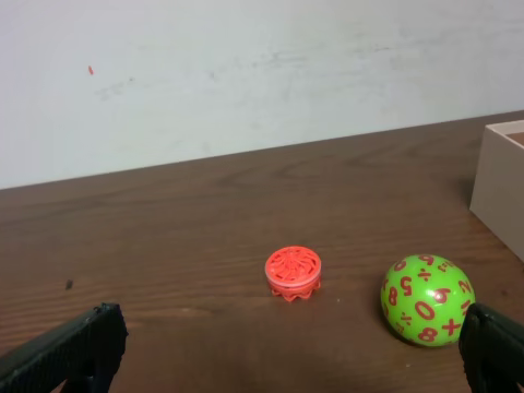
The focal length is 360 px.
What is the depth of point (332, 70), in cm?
55.6
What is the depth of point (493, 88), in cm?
60.5
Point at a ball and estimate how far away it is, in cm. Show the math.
Location: (428, 295)
Edges: (407, 339), (443, 257)
Size in the image = sqrt((443 - 407)^2 + (339 - 257)^2) = 90 px
Physical size: about 6.3 cm
Depth = focal length * physical size / size in the image = 360 * 6.3 / 90 = 25.2 cm
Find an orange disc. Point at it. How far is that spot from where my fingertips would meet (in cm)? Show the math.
Where the fingertips would meet: pixel (283, 322), depth: about 9.5 cm
Orange disc: pixel (292, 266), depth: about 32.2 cm
Ahead = object depth - fingertip depth = 32.2 - 9.5 = 22.7 cm
Right of the fingertips: about 0.6 cm
Down from the fingertips: about 2.9 cm
Distance = sqrt(ahead^2 + right^2 + down^2) = sqrt(22.7^2 + 0.6^2 + 2.9^2) = 22.9 cm
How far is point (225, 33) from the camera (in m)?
0.511
